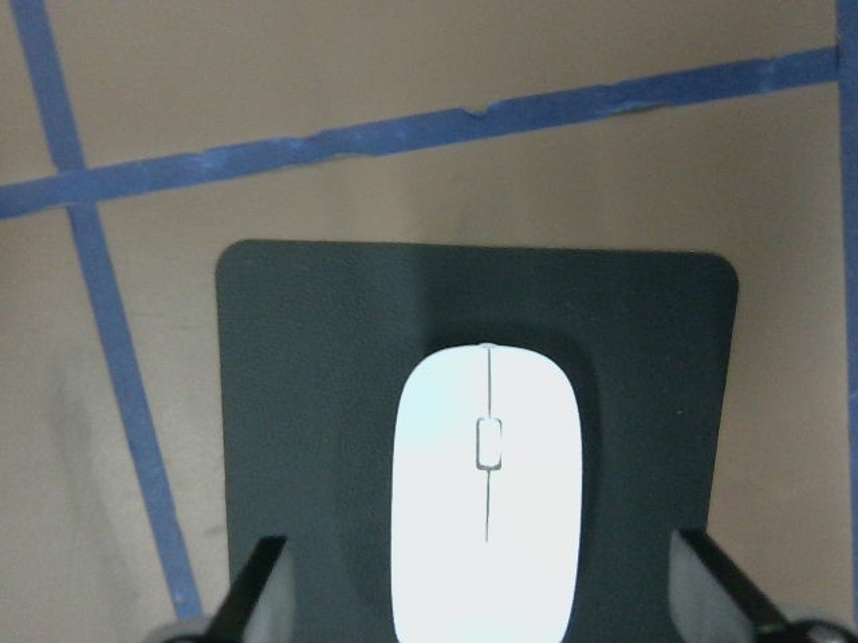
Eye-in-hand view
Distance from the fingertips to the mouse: three centimetres.
